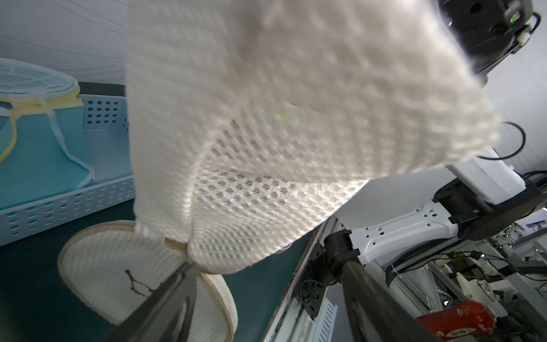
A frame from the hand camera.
Say the move that gets the fingers lined up with the white strap at x=50, y=112.
[1] 350 mm left, 21 mm up
[2] 350 mm right, 21 mm up
[3] 350 mm right, 21 mm down
[4] 350 mm left, 21 mm down

[1]

How far away along the pointing direction is the white strap at x=50, y=112 from the gripper fingertips?
[1] 246 mm
[2] 423 mm

[1]

